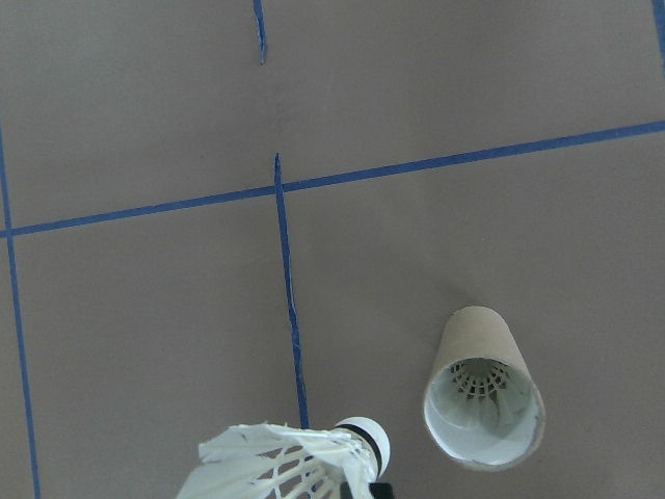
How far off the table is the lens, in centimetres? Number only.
51.7
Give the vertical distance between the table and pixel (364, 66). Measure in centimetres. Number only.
0.0
